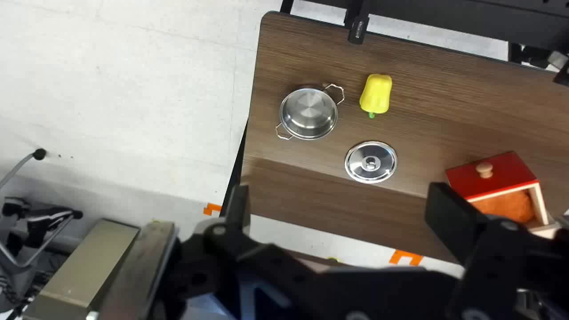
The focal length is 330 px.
Please report the distance between the lens and the dark brown wooden bench @ <440, 110>. Answer in cm.
About 57.4 cm from the camera.
Quick one: depth of point <24, 154> (cm)?
I'd estimate 195.9 cm.
